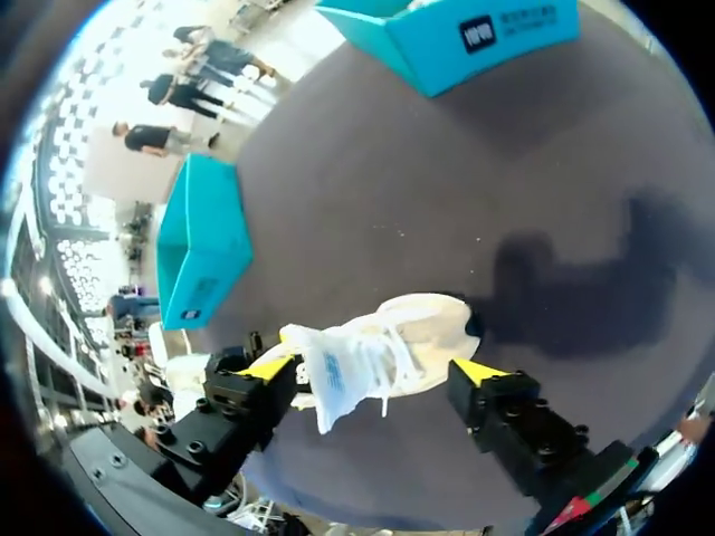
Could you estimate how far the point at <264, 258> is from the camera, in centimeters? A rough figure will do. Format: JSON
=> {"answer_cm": 40}
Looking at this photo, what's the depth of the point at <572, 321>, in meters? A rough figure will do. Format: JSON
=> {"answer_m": 0.18}
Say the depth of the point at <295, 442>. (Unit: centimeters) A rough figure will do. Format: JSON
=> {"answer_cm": 37}
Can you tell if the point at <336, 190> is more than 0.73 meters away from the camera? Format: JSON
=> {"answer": false}
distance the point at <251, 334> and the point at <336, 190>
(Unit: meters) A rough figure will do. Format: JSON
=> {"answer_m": 0.26}
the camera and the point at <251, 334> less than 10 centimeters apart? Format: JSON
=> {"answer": false}
